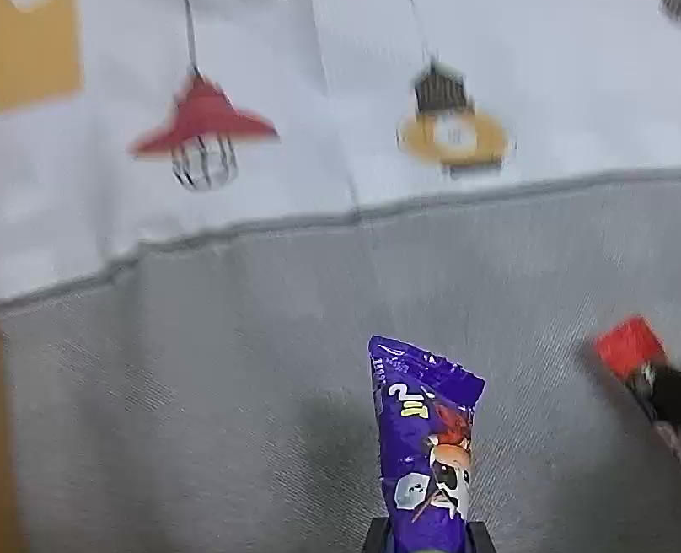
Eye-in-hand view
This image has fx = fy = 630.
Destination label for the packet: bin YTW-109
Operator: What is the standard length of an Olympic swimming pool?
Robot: 50 metres
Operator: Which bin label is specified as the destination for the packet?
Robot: YTW-109
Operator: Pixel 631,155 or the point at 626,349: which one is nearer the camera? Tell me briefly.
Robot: the point at 626,349
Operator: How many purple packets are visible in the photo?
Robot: One purple packet
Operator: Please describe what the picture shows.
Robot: The picture shows a purple packet with a cartoon character at the gripper, above a grey surface with a red and black item to the right and a white area printed with hanging lamps at the top.
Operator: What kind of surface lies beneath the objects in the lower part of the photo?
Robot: The objects are on a plain grey surface that looks like fabric.
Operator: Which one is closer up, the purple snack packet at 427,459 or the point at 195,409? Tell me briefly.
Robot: The purple snack packet sits closer.
